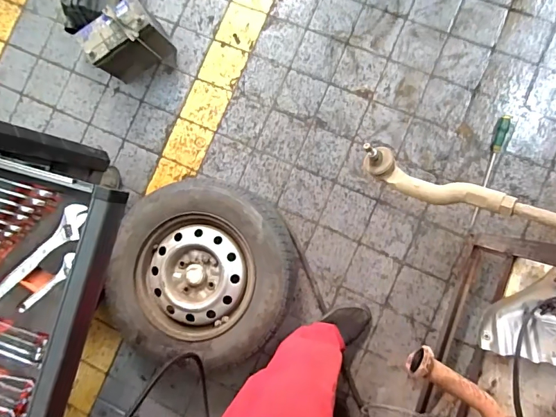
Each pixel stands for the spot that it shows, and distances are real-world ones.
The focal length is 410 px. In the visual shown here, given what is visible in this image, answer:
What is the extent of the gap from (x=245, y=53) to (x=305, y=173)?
1.600 ft

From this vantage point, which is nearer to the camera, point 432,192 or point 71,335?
point 432,192

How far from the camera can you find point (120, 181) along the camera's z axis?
1.53 metres

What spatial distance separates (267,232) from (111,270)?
0.51m

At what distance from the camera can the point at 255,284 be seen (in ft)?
4.14

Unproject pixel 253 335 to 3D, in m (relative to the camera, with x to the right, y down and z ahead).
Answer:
(-0.067, 0.373, 1.242)

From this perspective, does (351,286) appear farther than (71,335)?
Yes

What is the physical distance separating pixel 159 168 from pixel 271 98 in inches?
18.82

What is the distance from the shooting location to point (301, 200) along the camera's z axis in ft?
4.60

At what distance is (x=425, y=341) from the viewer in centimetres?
130.2

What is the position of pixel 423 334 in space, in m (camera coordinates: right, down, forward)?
(0.474, 0.406, 1.306)

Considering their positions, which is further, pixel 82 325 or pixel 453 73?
pixel 453 73

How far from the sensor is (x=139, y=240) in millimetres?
1339

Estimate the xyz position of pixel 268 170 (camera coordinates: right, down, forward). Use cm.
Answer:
(-2.8, -13.7, 143.2)

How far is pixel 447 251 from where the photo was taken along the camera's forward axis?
1291mm

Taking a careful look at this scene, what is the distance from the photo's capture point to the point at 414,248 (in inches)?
51.63

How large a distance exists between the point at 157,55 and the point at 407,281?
116.8 centimetres

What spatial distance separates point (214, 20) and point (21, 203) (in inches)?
39.49

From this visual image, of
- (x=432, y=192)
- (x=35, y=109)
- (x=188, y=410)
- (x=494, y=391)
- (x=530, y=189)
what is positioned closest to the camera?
(x=432, y=192)

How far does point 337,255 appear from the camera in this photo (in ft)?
4.49

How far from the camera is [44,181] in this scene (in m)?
0.76

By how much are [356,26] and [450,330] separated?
104.1 cm

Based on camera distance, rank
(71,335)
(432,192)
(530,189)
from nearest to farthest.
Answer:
(432,192), (71,335), (530,189)
